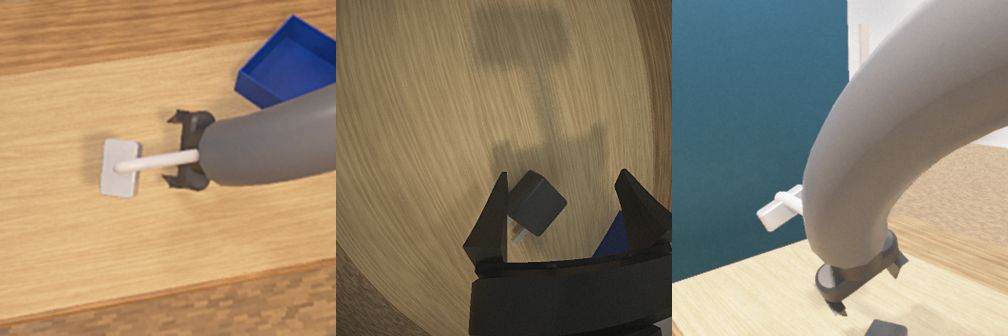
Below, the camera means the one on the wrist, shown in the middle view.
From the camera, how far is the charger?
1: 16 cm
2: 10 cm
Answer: 1: 16 cm
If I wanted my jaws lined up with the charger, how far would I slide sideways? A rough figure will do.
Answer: 2 cm to the left
